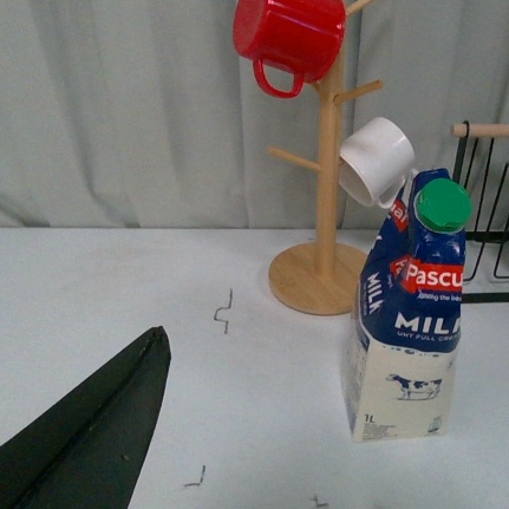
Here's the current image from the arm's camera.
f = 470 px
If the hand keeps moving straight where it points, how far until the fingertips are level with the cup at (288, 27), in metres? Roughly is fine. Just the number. 0.31
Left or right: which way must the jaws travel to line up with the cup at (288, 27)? left
